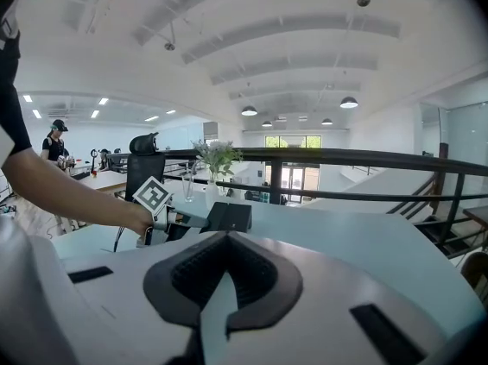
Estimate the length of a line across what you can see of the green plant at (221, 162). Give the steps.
Real size ≈ 15.8 cm
Opposite edges: (214, 142), (226, 174)
Size in the image = √((226 - 214)² + (174 - 142)²) = 34 px
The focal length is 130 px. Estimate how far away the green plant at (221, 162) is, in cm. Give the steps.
Depth = focal length × real size / size in the image = 130 × 15.8 / 34 = 60.4 cm
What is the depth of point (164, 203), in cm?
27.0
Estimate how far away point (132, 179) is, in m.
0.912
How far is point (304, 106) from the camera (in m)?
5.374
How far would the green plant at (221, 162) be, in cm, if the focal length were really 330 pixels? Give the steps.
Depth = focal length × real size / size in the image = 330 × 15.8 / 34 = 153.4 cm
